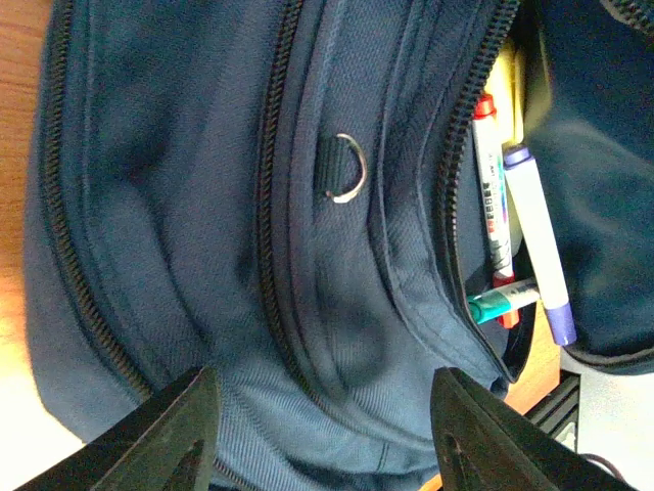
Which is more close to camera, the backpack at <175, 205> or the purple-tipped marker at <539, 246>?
The backpack
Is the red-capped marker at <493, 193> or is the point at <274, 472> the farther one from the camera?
The red-capped marker at <493, 193>
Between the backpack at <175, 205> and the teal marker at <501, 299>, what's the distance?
17.2 cm
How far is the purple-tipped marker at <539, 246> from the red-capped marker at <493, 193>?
3.7 cm
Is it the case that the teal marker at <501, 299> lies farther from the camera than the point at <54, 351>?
Yes
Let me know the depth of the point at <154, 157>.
13.2 cm
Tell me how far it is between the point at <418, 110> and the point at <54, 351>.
15.1 cm
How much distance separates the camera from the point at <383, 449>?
17.6 cm
